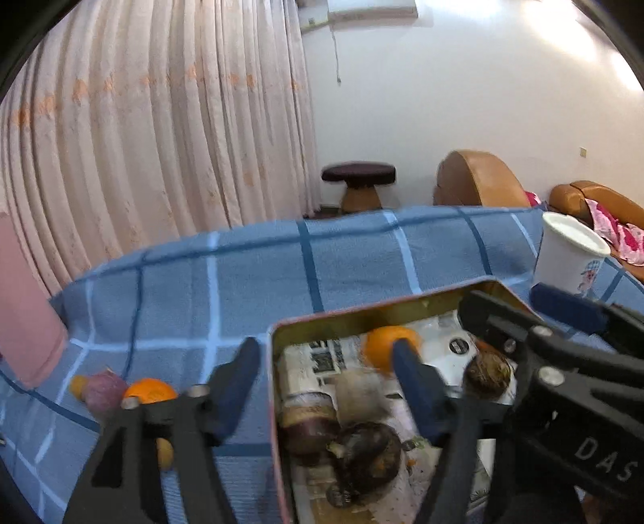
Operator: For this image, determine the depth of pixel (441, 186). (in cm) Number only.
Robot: 162.9
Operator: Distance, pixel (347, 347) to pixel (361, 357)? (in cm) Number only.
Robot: 1.4
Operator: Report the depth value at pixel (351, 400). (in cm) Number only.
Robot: 15.7
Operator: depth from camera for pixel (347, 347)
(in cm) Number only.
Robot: 18.9
